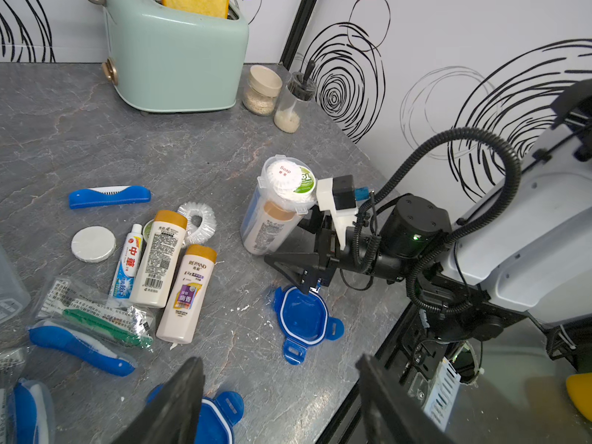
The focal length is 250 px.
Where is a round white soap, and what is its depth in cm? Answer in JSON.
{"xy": [93, 241], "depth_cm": 31.2}
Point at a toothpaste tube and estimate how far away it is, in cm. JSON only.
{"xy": [123, 282], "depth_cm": 30.3}
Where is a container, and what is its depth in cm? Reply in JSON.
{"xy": [263, 85], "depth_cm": 54.7}
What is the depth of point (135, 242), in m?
0.325
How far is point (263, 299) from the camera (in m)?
0.370
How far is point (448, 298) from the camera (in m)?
0.340
